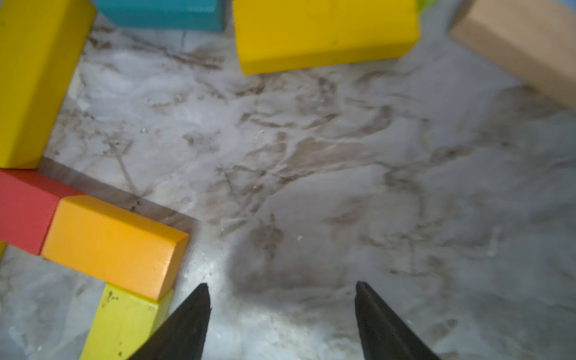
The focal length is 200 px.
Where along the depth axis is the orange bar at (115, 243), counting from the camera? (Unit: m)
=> 0.098 m.
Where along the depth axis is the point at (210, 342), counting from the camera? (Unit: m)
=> 0.113 m.
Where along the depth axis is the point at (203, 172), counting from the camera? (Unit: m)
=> 0.113 m.
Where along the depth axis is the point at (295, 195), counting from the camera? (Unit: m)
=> 0.113 m.
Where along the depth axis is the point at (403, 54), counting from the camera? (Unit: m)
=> 0.109 m.
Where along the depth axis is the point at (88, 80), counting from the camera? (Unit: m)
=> 0.113 m.
